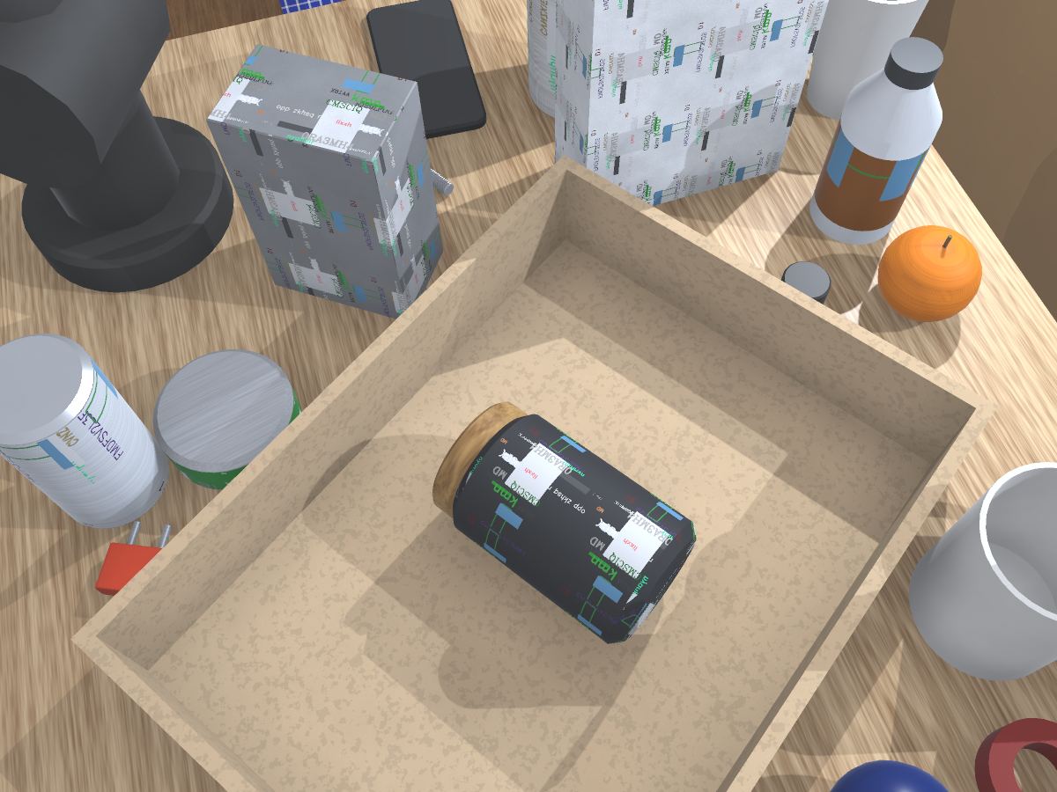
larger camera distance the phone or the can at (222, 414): the phone
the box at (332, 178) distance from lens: 55 cm
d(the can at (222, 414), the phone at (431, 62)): 35 cm
